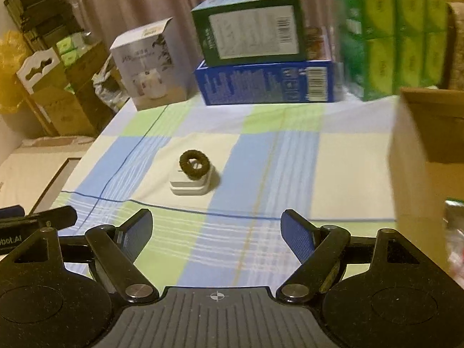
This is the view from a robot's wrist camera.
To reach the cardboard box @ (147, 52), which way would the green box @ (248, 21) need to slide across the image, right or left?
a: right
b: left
b
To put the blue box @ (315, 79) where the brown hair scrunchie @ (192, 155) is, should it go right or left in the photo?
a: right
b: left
b
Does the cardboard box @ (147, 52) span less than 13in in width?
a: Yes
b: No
a
